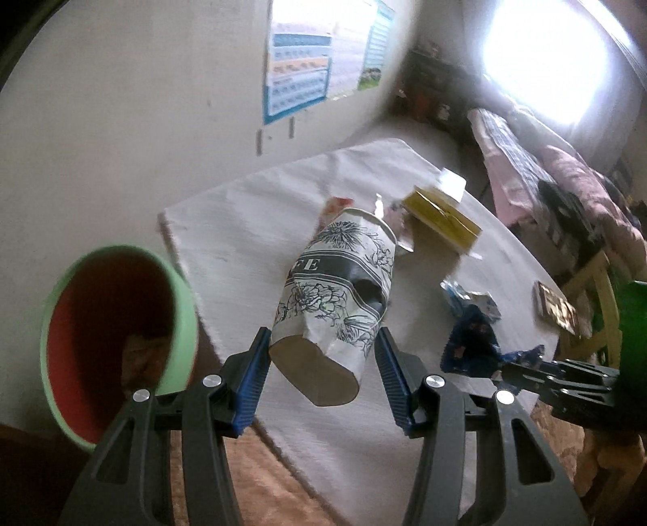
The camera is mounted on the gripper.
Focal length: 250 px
The camera is separated from the spot at pixel (x=287, y=64) by 52cm.
Looking at the spot at pixel (x=498, y=175) and the spot at pixel (x=196, y=107), the camera sits closer to the spot at pixel (x=196, y=107).
The spot at pixel (x=508, y=212) is at a depth of 50cm.
Out of the spot at pixel (x=371, y=400) and the spot at pixel (x=468, y=225), the one further from the camera is the spot at pixel (x=468, y=225).
Relative to the camera, the spot at pixel (x=182, y=295) sits at a depth of 21cm.
Measured in 3D, the distance from the spot at pixel (x=287, y=64) to the spot at pixel (x=468, y=225) is 65cm.
